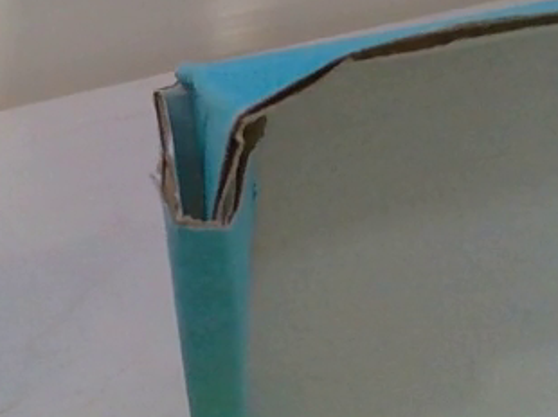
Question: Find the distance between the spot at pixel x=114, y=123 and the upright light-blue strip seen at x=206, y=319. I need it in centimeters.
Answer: The distance is about 36.4 centimeters.

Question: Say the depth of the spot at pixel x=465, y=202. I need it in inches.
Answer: The depth is 3.6 inches.

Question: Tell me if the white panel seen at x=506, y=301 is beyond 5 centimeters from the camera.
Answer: Yes.

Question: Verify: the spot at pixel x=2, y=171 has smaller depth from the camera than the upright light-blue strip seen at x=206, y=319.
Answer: No.

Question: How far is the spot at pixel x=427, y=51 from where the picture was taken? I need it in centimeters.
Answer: 8.1 centimeters or so.

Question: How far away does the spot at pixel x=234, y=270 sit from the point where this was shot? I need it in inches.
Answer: That's 2.4 inches.

